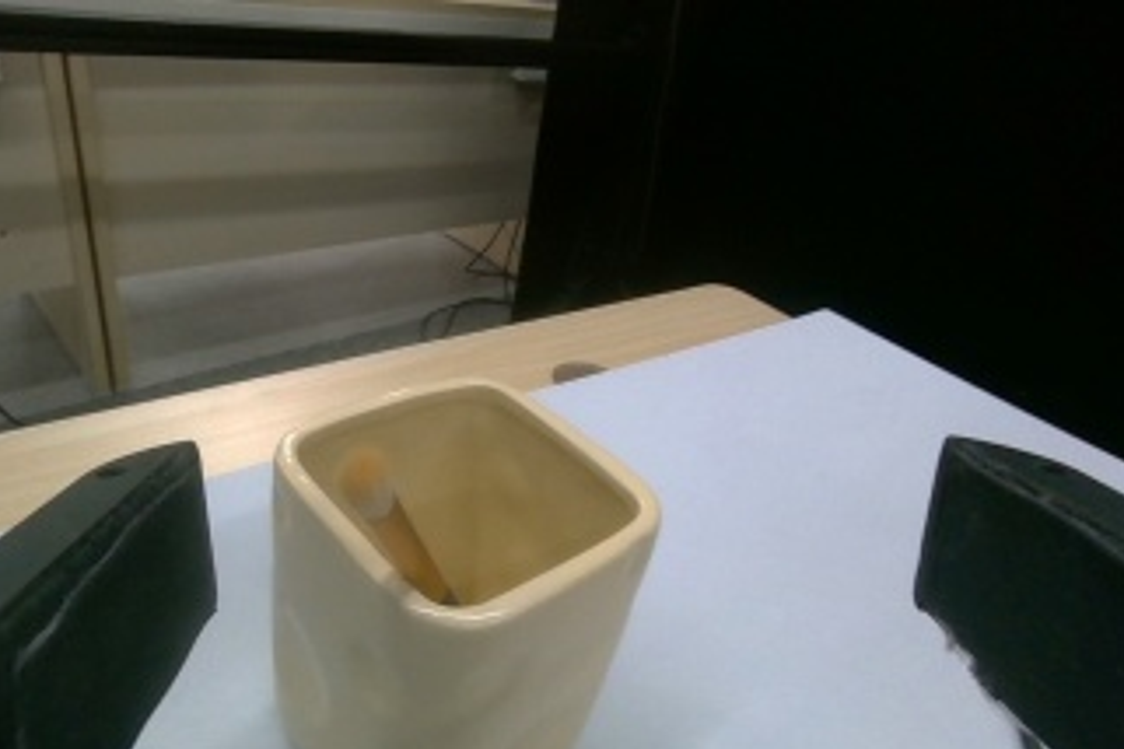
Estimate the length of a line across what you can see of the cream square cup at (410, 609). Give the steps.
Physical span: about 9.7 cm
Edges: (274, 609), (628, 609)
Span in pixels = 628 - 274 = 354 px
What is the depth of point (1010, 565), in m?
0.08
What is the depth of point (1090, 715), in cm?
6.9
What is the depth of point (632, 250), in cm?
153.9
